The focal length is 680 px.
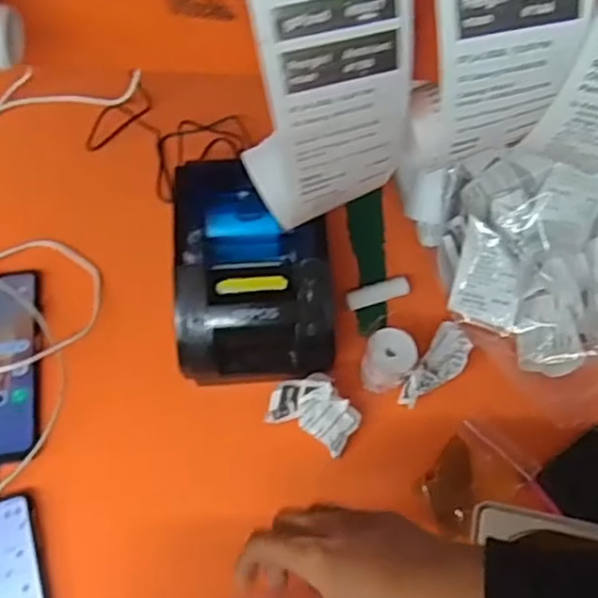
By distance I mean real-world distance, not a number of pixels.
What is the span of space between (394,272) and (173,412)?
0.239 metres

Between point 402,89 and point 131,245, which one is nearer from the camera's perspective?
point 402,89

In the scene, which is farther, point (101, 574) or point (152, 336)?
point (152, 336)

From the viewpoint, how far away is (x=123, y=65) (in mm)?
719

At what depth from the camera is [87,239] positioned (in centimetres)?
65.0

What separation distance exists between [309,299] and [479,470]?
0.653ft

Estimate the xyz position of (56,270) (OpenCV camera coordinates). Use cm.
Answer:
(-21.9, -2.6, 63.1)

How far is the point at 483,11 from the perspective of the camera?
235 mm

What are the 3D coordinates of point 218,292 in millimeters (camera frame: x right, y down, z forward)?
(-64, -6, 549)

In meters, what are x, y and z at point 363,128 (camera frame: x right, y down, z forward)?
(0.027, -0.072, 0.286)

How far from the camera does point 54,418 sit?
57.6cm

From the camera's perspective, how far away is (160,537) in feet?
1.887

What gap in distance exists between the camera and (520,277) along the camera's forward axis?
1.830ft

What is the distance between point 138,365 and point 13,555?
0.553 feet

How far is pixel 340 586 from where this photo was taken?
0.371 m

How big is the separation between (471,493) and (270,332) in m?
0.209

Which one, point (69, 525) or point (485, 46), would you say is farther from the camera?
point (69, 525)

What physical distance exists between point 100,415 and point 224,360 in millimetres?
117

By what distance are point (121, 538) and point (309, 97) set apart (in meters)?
0.429

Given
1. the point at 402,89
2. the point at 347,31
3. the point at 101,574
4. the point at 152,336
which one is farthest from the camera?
the point at 152,336

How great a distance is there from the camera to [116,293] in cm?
62.8

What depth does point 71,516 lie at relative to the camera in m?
0.551

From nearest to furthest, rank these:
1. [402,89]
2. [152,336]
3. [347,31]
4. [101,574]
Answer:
[347,31]
[402,89]
[101,574]
[152,336]
